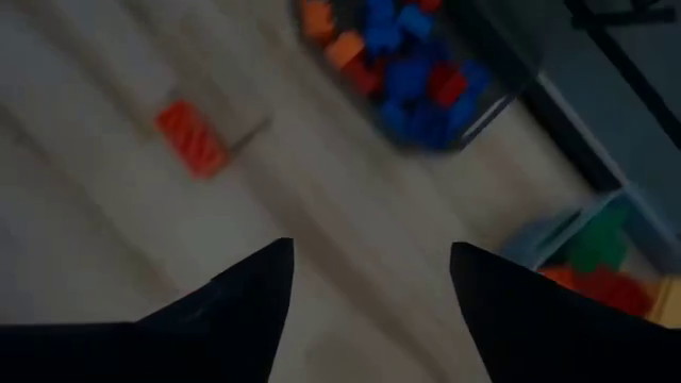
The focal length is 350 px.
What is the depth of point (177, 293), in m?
0.317
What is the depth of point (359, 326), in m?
0.335
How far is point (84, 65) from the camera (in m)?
0.316
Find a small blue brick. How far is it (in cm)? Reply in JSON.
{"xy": [381, 37], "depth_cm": 31.2}
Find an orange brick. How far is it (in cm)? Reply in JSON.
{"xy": [346, 48], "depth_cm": 30.6}
